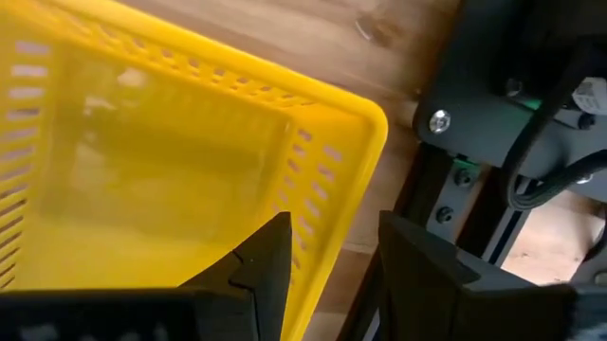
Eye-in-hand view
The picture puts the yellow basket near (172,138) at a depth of 13 cm.
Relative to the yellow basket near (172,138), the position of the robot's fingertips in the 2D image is lower.
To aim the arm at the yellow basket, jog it 7 cm left and 2 cm up.
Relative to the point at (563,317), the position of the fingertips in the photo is higher.
